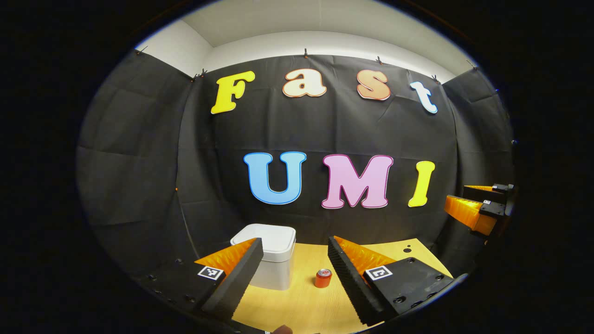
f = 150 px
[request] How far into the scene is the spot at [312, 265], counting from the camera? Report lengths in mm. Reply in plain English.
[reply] The distance from the camera to the spot at [312, 265] is 630 mm.
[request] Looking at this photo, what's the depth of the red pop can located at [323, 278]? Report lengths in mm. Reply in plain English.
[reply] Measured from the camera, the red pop can located at [323, 278] is 422 mm away.
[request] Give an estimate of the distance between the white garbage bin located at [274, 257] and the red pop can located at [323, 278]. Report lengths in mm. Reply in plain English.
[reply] The estimated distance from the red pop can located at [323, 278] to the white garbage bin located at [274, 257] is 238 mm.
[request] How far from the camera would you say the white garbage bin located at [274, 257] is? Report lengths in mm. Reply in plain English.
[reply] Along the camera's viewing axis, the white garbage bin located at [274, 257] is 383 mm out.
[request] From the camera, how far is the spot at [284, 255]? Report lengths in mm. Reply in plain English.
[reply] The distance from the camera to the spot at [284, 255] is 394 mm.
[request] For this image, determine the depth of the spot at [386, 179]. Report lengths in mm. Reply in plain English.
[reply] The z-distance from the camera to the spot at [386, 179] is 665 mm.
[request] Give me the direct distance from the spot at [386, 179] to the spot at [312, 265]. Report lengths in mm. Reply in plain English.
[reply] As the crow flies, the spot at [386, 179] to the spot at [312, 265] is 634 mm.
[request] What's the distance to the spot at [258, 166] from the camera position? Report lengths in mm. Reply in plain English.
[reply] Along the camera's viewing axis, the spot at [258, 166] is 766 mm out.
